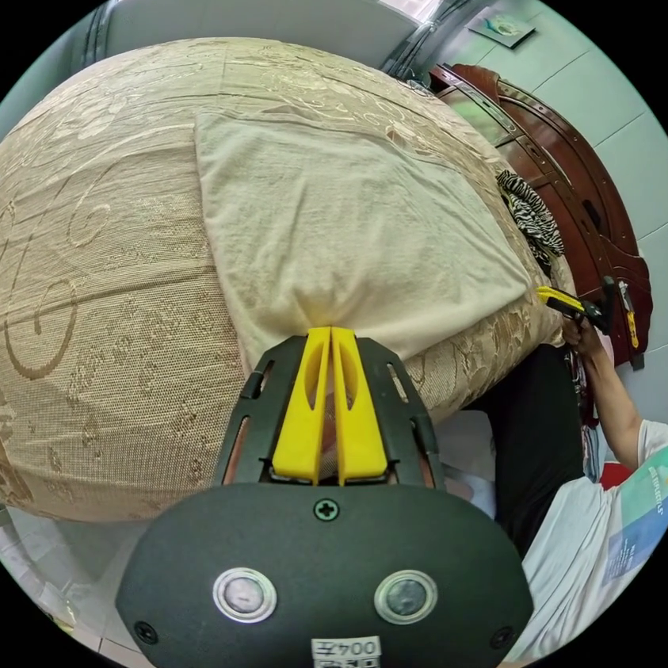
lens-to-point at (278,174) distance (m): 0.228
less depth (the point at (172,231) vs the point at (173,360)): point at (173,360)
depth at the point at (173,228) (m): 0.175
the point at (434,171) depth (from camera) (m): 0.433
farther target (the point at (200,265), the point at (510,265)): point at (510,265)
